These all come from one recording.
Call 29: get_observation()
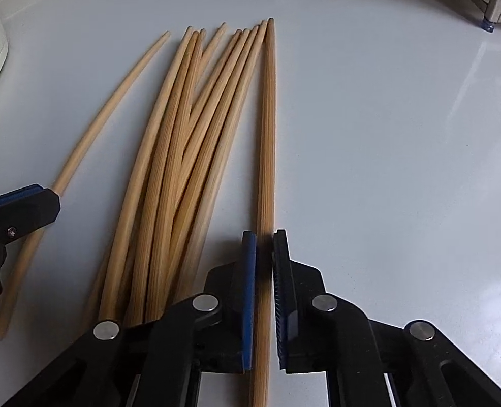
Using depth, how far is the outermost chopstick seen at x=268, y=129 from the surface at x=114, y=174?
~86 millimetres

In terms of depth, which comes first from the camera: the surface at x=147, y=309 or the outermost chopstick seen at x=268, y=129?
The surface at x=147, y=309 is nearer.

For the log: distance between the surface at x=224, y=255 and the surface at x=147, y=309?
Close to 40 millimetres.

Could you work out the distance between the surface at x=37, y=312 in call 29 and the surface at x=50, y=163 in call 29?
Around 94 millimetres.

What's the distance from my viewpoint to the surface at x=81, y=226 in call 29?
That's 148 millimetres.

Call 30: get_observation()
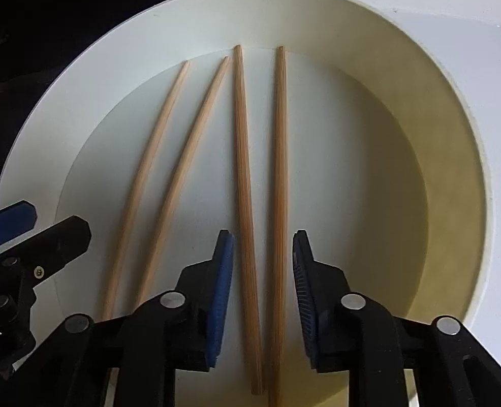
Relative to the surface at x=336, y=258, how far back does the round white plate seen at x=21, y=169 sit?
About 30 millimetres further away.

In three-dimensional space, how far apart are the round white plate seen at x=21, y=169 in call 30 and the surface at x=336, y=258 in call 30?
approx 221 millimetres

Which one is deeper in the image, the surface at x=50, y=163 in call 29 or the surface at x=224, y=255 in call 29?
It would be the surface at x=50, y=163 in call 29.

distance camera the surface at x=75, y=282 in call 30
It's 189 millimetres away.

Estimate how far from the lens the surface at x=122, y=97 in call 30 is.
Somewhere near 239 millimetres.

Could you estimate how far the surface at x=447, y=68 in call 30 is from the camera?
I'd say 202 millimetres.

